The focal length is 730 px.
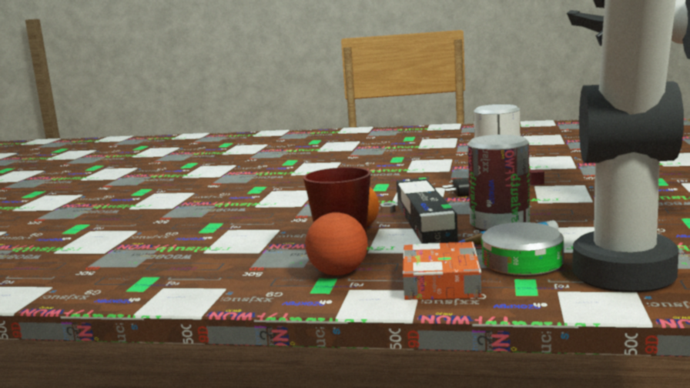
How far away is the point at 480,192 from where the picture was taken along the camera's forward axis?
884 mm

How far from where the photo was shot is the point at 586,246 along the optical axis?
71.9cm

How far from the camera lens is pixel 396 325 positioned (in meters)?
0.667

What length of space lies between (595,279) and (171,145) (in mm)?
1182

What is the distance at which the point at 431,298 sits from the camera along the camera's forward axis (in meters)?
0.706

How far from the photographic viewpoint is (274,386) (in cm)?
192.2

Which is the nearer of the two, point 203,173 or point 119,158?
point 203,173

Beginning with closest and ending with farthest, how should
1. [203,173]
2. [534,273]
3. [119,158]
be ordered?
[534,273]
[203,173]
[119,158]

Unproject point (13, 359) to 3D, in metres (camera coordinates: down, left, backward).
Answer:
(0.497, 0.998, -2.189)

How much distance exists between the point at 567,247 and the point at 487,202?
111 mm

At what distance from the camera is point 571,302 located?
67.8cm

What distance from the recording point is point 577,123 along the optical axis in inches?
62.18

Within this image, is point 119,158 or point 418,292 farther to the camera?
point 119,158

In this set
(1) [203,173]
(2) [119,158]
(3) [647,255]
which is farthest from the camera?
(2) [119,158]

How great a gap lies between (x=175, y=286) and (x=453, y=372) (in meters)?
1.283

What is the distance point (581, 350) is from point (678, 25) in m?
0.396

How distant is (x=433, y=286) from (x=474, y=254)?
66 mm

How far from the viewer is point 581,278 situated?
71.7 cm

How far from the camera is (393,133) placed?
1.618 m

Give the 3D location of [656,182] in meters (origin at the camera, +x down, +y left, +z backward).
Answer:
(-0.011, -0.295, -0.689)

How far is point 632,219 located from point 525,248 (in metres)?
0.106

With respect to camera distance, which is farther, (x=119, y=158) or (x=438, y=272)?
(x=119, y=158)

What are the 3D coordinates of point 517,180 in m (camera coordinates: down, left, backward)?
(-0.016, -0.207, -0.872)
